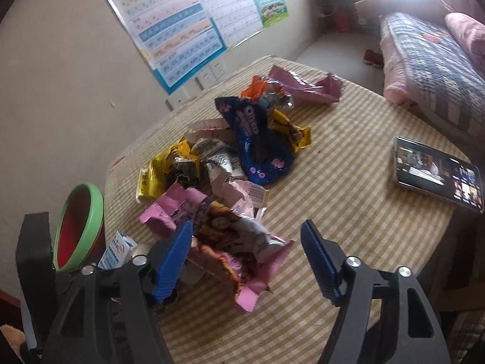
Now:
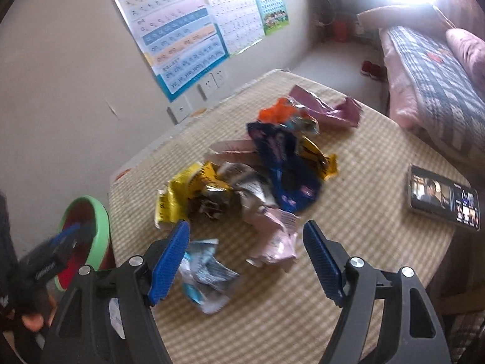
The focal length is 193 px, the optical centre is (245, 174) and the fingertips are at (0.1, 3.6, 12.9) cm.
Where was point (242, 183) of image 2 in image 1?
[211, 156]
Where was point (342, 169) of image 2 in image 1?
[319, 142]
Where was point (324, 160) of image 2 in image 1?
[296, 132]
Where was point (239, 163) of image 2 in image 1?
[213, 138]
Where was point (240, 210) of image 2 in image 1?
[209, 182]
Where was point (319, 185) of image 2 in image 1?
[293, 158]
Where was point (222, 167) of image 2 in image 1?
[196, 143]
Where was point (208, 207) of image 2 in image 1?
[183, 181]
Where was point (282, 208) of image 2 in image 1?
[251, 180]
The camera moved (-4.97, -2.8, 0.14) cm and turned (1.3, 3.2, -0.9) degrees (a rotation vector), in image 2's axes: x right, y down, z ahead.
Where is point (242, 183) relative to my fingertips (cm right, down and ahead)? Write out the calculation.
Same point in image 1: (211, 156)
Lens distortion: small
Without the rotation = (211, 156) rotated by (-1.3, -3.2, 0.9) degrees = (200, 160)
Parallax in x = 200 - 242 = -42 px
Pixels from centre = 200 - 245 = -45 px
Depth = (focal length × move right - pixels from centre × move ahead) / parallax = (193 × (-4.97) - (-45) × 0.14) / (-42) = (-959.21 - (-6.3)) / (-42) = -952.91 / (-42) = 22.7 cm
Right of the camera = (x - centre x) × depth / focal length = (242 - 245) × 22.7 / 193 = -0.4 cm
Down from the camera = (y - centre y) × depth / focal length = (183 - 174) × 22.7 / 193 = 1.1 cm
From the fingertips = (right, down, depth) - fingertips = (-0.4, 1.1, 22.7) - (0.1, 3.6, 12.9) = (-0.5, -2.5, 9.8) cm
Between the fingers? no
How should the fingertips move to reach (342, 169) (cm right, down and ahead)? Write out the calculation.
Same point in image 1: (319, 142)
Lens distortion: too large to triangulate
Depth ≈ 24.5 cm
Right of the camera ≈ 13.6 cm
Down from the camera ≈ -0.7 cm
From the fingertips = (right, down, depth) - fingertips = (13.6, -0.7, 24.5) - (0.1, 3.6, 12.9) = (13.5, -4.3, 11.6) cm
Between the fingers? no
